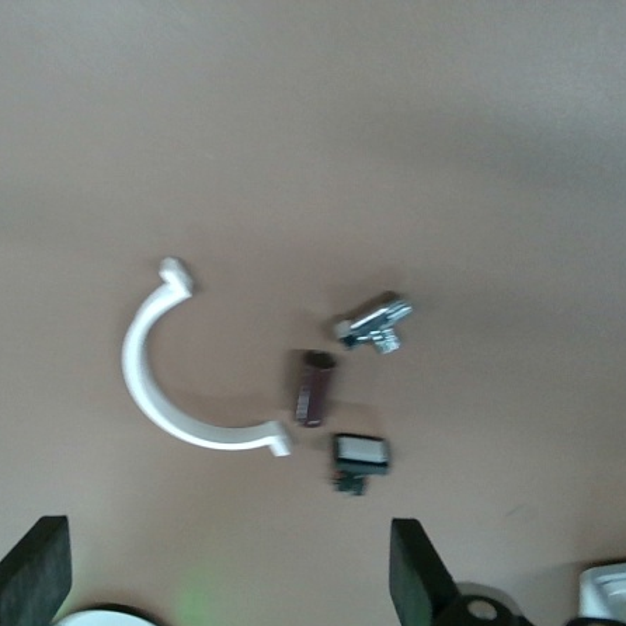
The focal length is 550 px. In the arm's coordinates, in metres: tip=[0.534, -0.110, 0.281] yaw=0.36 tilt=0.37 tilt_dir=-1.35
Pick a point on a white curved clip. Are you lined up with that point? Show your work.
White curved clip: pixel (270, 434)
Going straight down, the gripper lands at: (268, 257)
Offset right in the image ≈ -0.001 m
Offset up in the image ≈ -0.160 m
Image right, in the arm's axes = (cos(yaw), sin(yaw)) = (cos(0.36), sin(0.36)) = (0.936, 0.352)
Image up, in the arm's axes = (-sin(yaw), cos(yaw)) = (-0.352, 0.936)
Move = offset right · image right + offset up · image up = -0.001 · (0.936, 0.352) + (-0.160) · (-0.352, 0.936) = (0.055, -0.150) m
Target = tip + move = (0.534, -0.110) + (0.055, -0.150) = (0.589, -0.260) m
Length of the move = √(0.055² + (-0.150)²) = 0.160 m
Lined up (within 0.02 m)? 0.160 ≥ 0.02, so no
